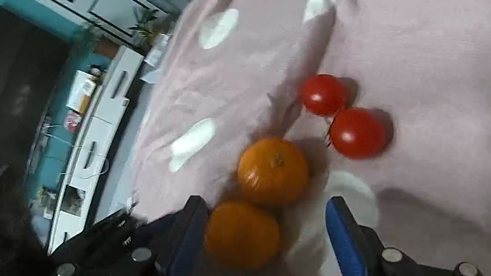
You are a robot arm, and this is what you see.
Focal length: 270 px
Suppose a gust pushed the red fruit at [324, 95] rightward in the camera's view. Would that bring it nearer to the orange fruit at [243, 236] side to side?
no
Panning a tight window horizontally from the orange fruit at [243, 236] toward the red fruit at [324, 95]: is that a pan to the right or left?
right
